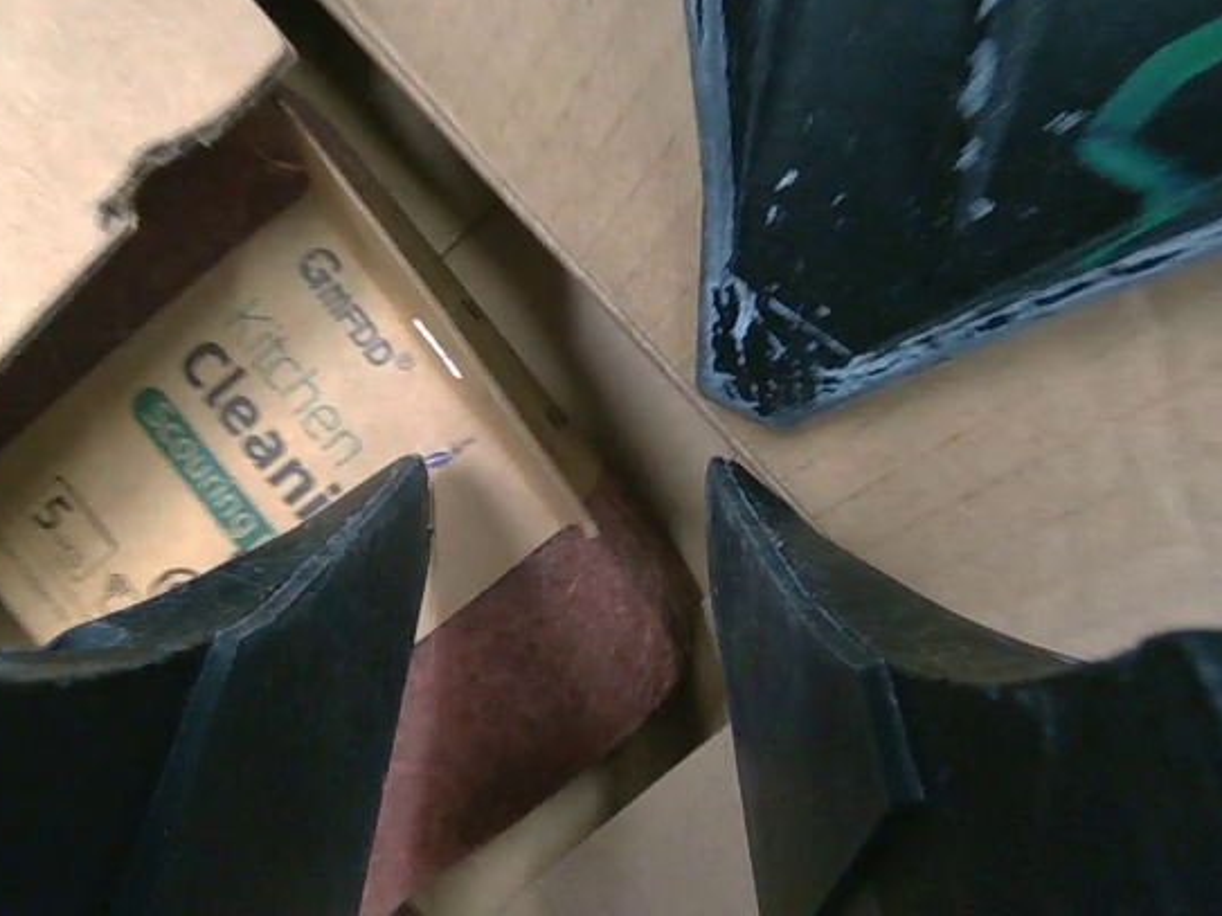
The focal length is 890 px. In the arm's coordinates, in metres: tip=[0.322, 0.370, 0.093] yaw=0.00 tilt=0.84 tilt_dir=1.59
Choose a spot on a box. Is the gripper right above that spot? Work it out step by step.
Box: at (541, 5)
Where the gripper would land: (566, 474)
Gap right in the picture: about 0.000 m
Gap up in the picture: about 0.066 m
Picture right, in the arm's axes = (cos(yaw), sin(yaw)) = (cos(0.00), sin(0.00)) = (1.000, 0.000)
Picture up, in the arm's axes = (-sin(yaw), cos(yaw)) = (0.000, 1.000)
Move = gap right * picture right + gap up * picture up = 0.000 * (1.000, 0.000) + 0.066 * (0.000, 1.000) = (0.000, 0.066) m
Goal = tip + move = (0.322, 0.370) + (0.000, 0.066) = (0.322, 0.436) m
Distance to move = sqrt(0.000^2 + 0.066^2) = 0.066 m
Lined up (within 0.02 m)? 0.066 >= 0.02, so no
